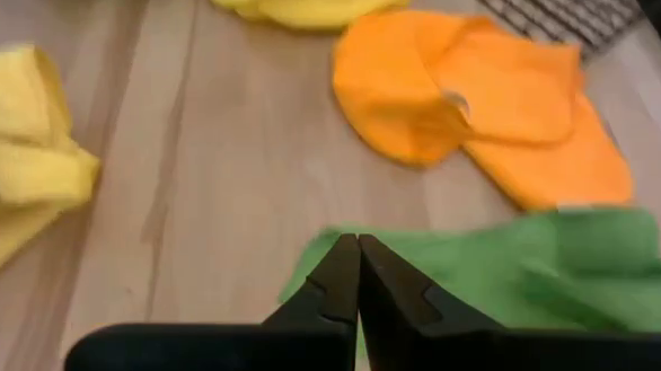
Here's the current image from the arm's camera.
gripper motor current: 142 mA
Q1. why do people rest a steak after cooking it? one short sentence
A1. resting lets the juices settle so less runs out when you cut it.

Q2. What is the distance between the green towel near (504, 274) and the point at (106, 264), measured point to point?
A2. 25.4 cm.

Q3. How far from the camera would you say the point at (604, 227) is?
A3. 23.3 cm.

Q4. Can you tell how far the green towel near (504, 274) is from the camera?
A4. 23.7 cm.

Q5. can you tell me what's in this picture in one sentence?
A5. a black gripper is above a light wood-look surface with crumpled yellow, orange and green cloths on it, and a dark gridded object in the top right corner.

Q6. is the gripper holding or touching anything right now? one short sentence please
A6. the gripper's jaws look closed together and don't seem to be holding anything.

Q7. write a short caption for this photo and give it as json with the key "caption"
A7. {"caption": "yellow, orange and green cloths on a wooden surface, seen from above a black gripper"}

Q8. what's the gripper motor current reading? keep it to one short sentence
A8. the gripper motor current is 142 mA.

